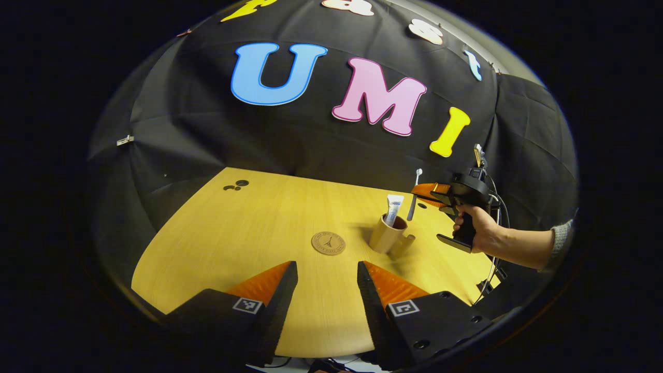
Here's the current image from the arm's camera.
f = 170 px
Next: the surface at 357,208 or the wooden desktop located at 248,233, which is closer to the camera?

the wooden desktop located at 248,233

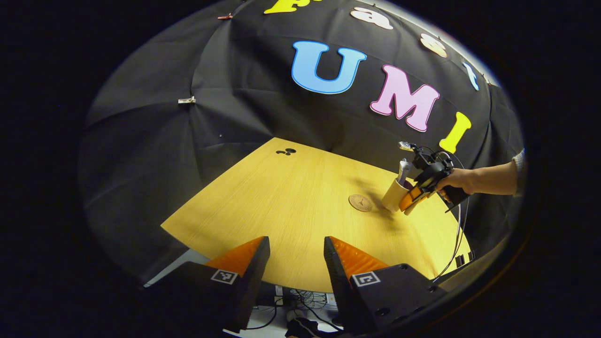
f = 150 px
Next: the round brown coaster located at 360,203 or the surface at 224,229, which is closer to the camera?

the surface at 224,229

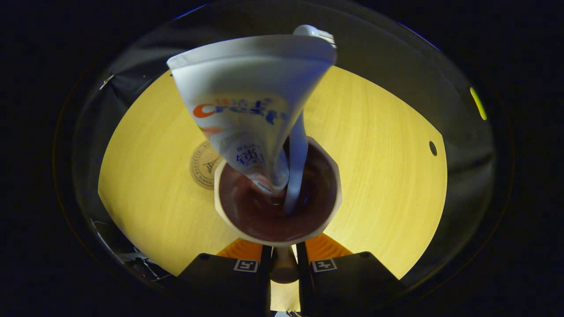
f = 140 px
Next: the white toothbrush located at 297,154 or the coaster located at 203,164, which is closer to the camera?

the white toothbrush

